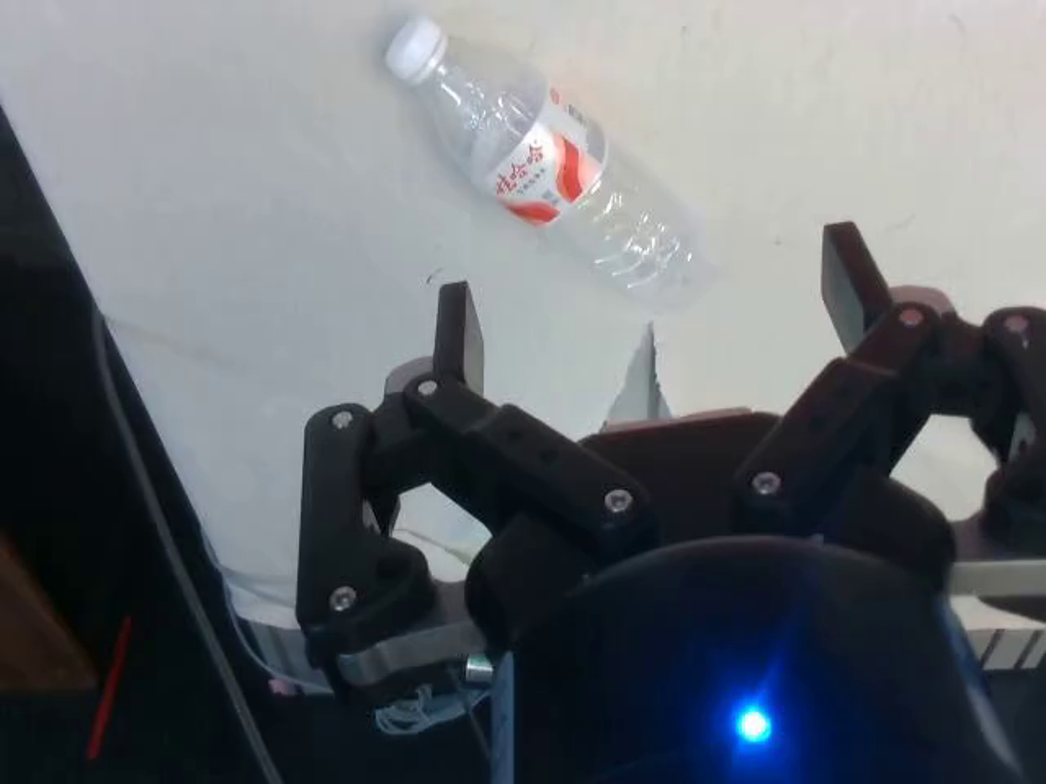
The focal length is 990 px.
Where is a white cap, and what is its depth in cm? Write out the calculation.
Location: (419, 44)
Opposite edges: (395, 35), (436, 62)
Size in the image = √((436 − 395)² + (62 − 35)²) = 49 px
Actual size ≈ 2.6 cm
Distance = focal length × actual size / size in the image = 990 × 2.6 / 49 = 52.5 cm
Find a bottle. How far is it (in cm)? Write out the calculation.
Location: (525, 146)
Opposite edges: (397, 33), (695, 293)
Size in the image = √((695 − 397)² + (293 − 33)²) = 395 px
Actual size ≈ 22.4 cm
Distance = focal length × actual size / size in the image = 990 × 22.4 / 395 = 56.1 cm
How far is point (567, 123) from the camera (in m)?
0.528
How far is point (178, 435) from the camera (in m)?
0.775
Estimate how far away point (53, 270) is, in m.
1.424
